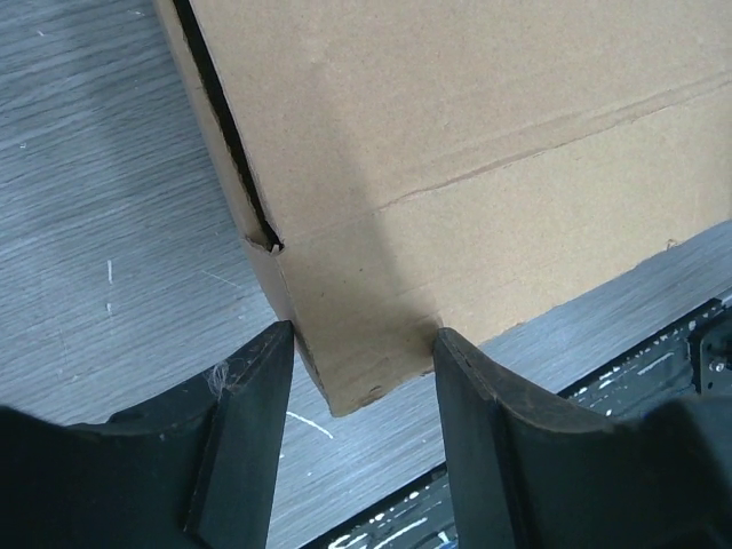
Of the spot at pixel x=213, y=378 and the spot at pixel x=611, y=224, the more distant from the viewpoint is the spot at pixel x=611, y=224.
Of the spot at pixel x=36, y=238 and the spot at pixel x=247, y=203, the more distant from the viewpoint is the spot at pixel x=36, y=238.
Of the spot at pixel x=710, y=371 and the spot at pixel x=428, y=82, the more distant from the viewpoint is the spot at pixel x=710, y=371.
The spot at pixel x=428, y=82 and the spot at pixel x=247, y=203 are 66 millimetres apart.
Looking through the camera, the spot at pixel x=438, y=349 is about 136 millimetres away.
